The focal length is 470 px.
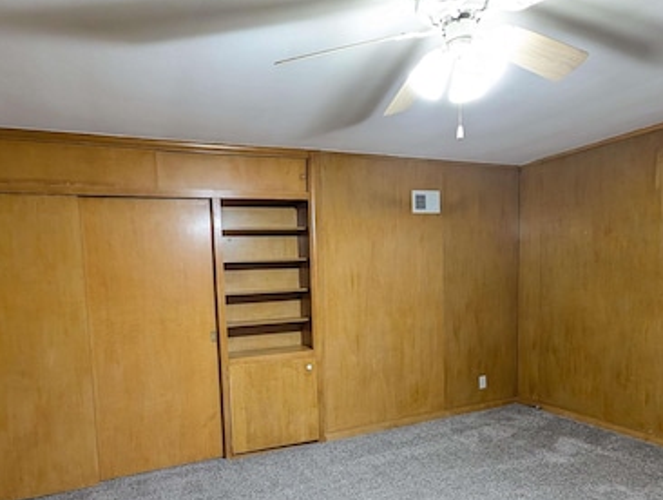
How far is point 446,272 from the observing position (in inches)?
167

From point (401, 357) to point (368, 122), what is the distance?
1.97m

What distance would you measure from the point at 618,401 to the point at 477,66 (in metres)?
3.11

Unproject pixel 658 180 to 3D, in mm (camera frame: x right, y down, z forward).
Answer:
(2244, -448, 3543)

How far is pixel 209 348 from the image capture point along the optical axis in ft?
10.8

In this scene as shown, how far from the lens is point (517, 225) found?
15.2ft

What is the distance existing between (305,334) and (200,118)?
184 cm

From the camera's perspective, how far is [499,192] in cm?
455

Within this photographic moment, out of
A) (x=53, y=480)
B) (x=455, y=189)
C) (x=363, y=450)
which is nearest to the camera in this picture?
(x=53, y=480)

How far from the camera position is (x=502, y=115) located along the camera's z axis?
122 inches

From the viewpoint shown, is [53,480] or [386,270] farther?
[386,270]

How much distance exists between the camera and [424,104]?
2785 millimetres

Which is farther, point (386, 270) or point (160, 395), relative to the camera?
point (386, 270)

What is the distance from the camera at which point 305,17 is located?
1.79m

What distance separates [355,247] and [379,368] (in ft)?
3.37

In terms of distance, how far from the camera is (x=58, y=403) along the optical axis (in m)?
2.78

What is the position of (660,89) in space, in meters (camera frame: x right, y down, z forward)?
(1.75, -0.83, 2.81)

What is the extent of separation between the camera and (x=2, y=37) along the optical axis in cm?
178

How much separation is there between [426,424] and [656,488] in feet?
5.32

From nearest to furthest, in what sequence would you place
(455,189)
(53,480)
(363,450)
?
(53,480) < (363,450) < (455,189)

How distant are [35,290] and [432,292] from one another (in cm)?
303

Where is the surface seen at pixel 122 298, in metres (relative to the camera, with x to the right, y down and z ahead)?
(-1.41, 0.33, 3.04)

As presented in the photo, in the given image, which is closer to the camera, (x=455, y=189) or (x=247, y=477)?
(x=247, y=477)
